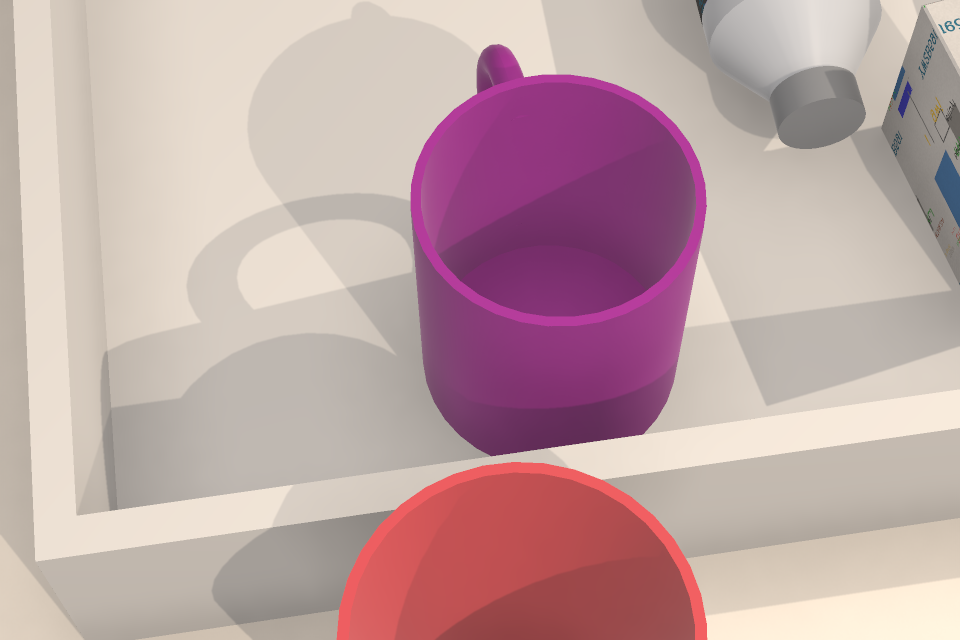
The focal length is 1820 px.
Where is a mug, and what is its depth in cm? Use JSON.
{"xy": [553, 243], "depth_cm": 62.4}
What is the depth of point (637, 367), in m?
0.541
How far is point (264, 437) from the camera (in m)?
0.597
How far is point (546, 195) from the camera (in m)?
0.596
